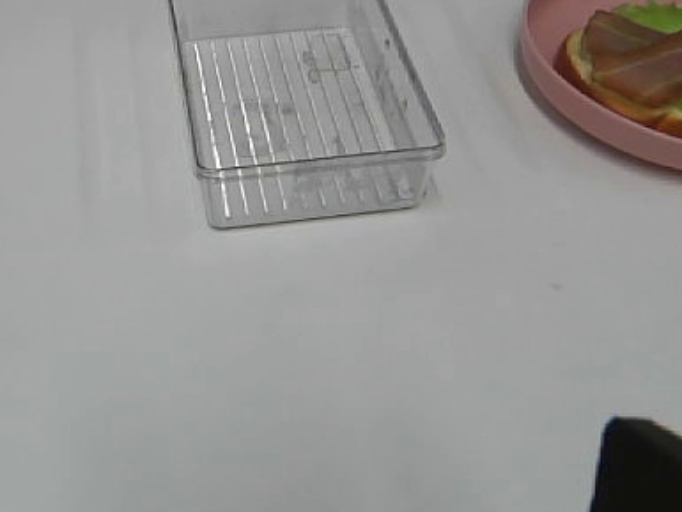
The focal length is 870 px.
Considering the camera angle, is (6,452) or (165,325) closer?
(6,452)

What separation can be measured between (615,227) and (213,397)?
245mm

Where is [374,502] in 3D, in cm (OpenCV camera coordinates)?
(1.4, 10.6, 38.1)

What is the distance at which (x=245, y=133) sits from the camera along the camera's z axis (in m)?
0.529

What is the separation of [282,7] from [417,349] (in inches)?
10.66

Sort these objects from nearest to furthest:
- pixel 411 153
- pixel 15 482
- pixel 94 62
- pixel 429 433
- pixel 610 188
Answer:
pixel 15 482
pixel 429 433
pixel 411 153
pixel 610 188
pixel 94 62

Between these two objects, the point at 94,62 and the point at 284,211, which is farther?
the point at 94,62

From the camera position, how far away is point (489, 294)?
464 mm

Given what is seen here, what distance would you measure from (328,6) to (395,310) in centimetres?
24.5

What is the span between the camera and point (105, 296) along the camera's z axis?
0.440m

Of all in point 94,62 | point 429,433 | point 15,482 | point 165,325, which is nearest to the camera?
point 15,482

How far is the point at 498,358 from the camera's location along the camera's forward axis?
0.437m

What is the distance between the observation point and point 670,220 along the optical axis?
0.510 m

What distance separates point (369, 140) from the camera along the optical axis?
0.534 metres

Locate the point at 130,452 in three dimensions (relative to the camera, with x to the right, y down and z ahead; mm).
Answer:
(-94, 88, 385)

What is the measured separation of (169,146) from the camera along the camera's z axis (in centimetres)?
51.7

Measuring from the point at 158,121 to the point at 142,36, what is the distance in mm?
88

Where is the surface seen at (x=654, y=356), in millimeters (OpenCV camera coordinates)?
(151, 49, 447)

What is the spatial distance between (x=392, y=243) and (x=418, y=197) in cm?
3.4

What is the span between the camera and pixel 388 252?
1.566 feet

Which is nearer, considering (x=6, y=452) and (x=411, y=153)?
(x=6, y=452)

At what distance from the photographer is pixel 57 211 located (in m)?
0.474

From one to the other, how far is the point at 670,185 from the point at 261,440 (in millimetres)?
289
